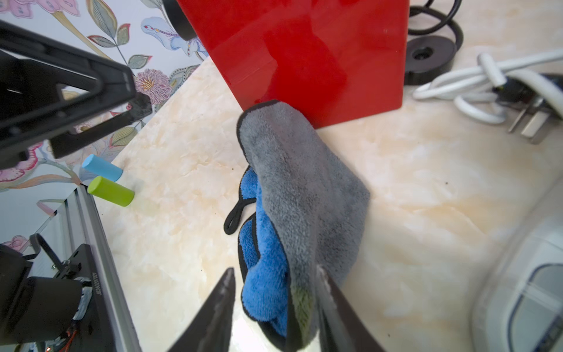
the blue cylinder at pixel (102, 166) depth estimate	39.5 cm.
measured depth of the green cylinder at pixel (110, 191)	33.0 cm.
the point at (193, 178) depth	31.7 cm.
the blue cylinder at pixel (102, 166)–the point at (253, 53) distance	40.0 cm.
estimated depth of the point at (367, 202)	18.3 cm.
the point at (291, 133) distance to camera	17.1 cm.
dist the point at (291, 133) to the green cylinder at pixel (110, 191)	33.7 cm.
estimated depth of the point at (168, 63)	52.6 cm.
